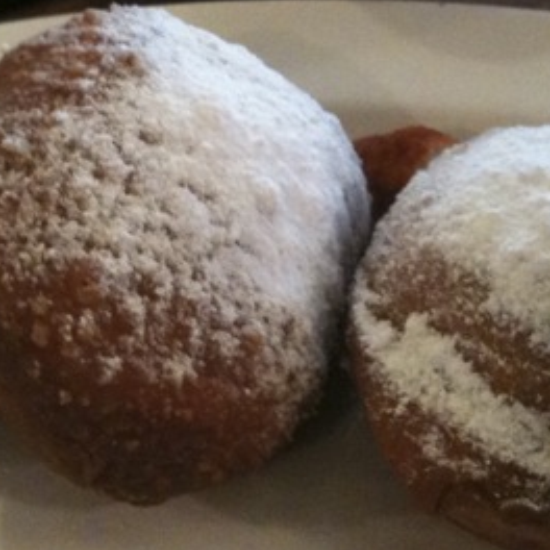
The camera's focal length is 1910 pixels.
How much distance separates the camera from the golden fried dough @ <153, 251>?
0.330 m.
